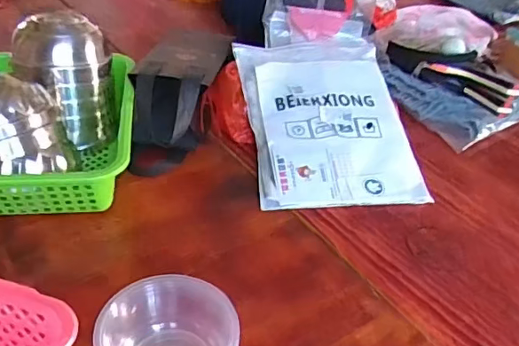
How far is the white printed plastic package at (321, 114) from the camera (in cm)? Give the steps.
Endpoints: (233, 45), (433, 201)
Physical size ~ 36.3 cm
Size in pixels = sqrt((433 - 233)**2 + (201 - 45)**2) = 254 px
Focal length ~ 510 px
Distance from the camera = focal length * physical size / size in pixels = 510 * 36.3 / 254 = 72.9 cm
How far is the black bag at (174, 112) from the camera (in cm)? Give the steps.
Endpoints: (193, 30), (138, 176)
Physical size ~ 23.1 cm
Size in pixels = sqrt((193 - 138)**2 + (176 - 30)**2) = 156 px
Distance from the camera = focal length * physical size / size in pixels = 510 * 23.1 / 156 = 75.5 cm
